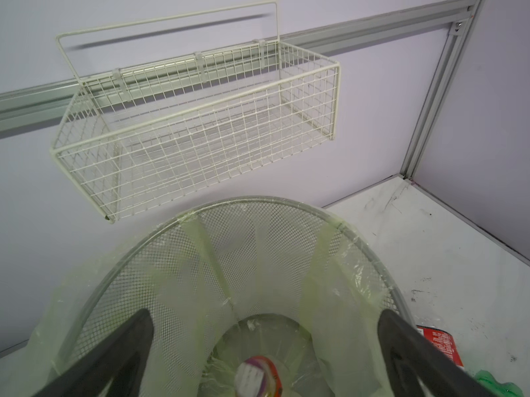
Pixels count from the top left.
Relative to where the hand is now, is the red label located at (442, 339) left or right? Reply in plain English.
From the hand's current position, the red label located at (442, 339) is to the right.
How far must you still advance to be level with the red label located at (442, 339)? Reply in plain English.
Moving straight along its axis, the tool tip reaches the level of the red label located at (442, 339) after 150 mm.
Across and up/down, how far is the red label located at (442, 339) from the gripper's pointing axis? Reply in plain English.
To line the gripper up with the red label located at (442, 339) in its own frame, it should move 269 mm to the right and 253 mm down.
